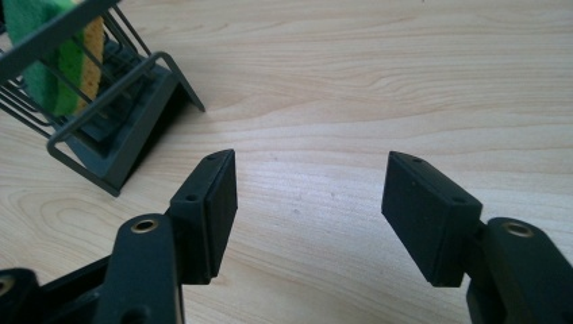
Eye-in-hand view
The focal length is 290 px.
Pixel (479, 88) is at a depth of 18.3 cm.
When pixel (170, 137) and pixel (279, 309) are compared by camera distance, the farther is pixel (170, 137).
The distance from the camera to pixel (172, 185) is 20.4 cm.
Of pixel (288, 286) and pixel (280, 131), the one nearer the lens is pixel (288, 286).
